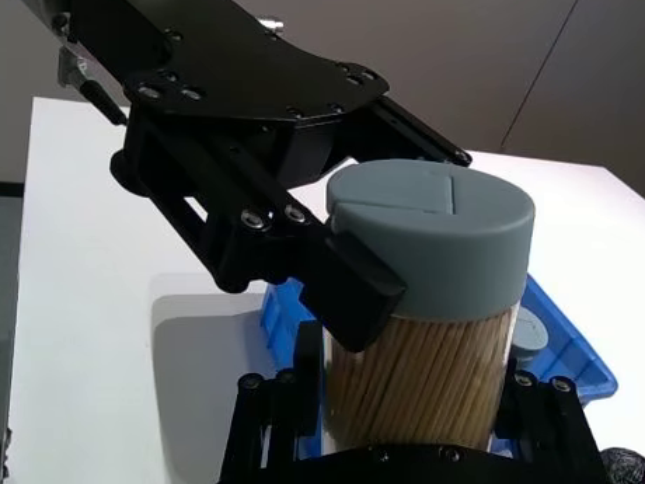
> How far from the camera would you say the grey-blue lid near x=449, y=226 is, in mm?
Approximately 118 mm.
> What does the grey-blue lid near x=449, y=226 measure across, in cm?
Approximately 4.6 cm.
